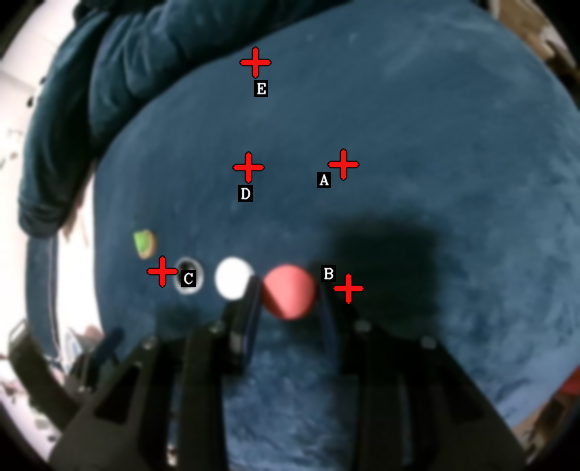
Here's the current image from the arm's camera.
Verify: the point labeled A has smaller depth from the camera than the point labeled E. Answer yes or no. Yes
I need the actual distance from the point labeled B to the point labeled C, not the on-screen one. 23.4 centimeters
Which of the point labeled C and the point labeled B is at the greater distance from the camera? The point labeled C
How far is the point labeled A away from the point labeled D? 10.4 centimeters
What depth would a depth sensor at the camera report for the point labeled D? 23.7 centimeters
